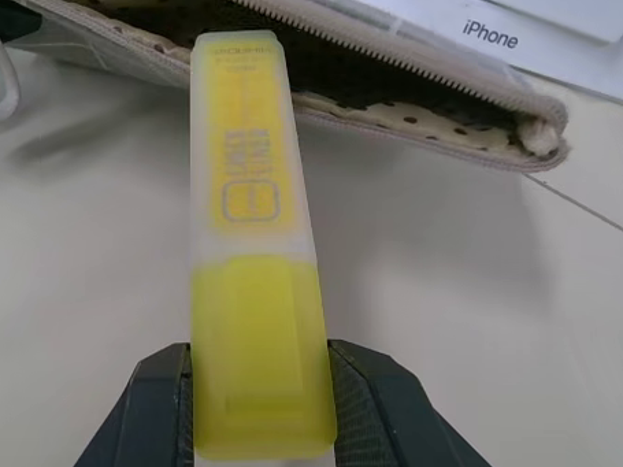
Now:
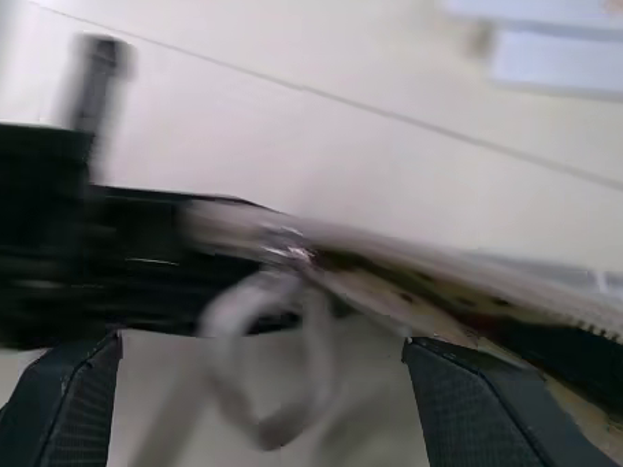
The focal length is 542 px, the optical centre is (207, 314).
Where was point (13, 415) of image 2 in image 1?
on the gripper
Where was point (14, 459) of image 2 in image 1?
on the gripper
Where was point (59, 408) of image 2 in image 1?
on the gripper
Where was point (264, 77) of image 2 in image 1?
out of view
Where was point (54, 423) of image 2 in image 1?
on the gripper
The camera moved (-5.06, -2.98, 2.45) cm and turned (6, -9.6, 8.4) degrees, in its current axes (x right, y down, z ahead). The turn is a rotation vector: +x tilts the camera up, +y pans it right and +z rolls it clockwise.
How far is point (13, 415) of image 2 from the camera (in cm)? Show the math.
Match in image 1: it moves with the camera, so can't triangulate
Depth ≈ 6.8 cm
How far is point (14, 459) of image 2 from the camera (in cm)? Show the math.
Match in image 1: it moves with the camera, so can't triangulate
Depth ≈ 6.3 cm
